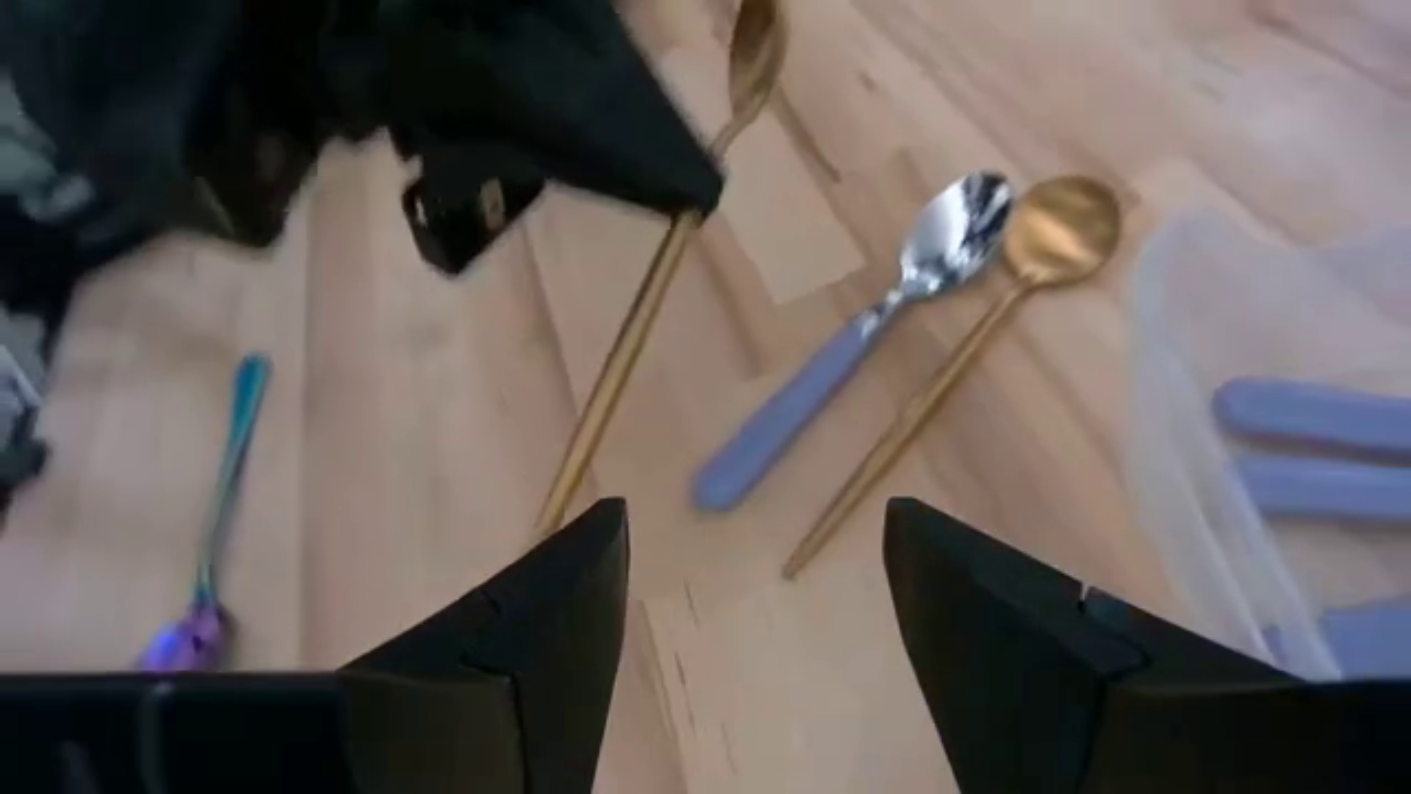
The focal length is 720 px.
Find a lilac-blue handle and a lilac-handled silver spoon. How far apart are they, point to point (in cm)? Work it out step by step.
Lilac-blue handle: at (733, 473), depth ~ 25.2 cm
Lilac-handled silver spoon: at (953, 241), depth ~ 26.0 cm
Difference across the image ~ 11.6 cm
Depth difference = 26.0 - 25.2 = 0.8 cm
Straight-line distance = sqrt(difference across the image**2 + depth difference**2) = sqrt(11.6**2 + 0.8**2) = 11.6 cm
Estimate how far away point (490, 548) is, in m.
0.276
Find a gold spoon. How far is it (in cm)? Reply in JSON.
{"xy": [1065, 217], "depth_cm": 24.8}
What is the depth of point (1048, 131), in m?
0.291
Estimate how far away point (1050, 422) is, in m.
0.231
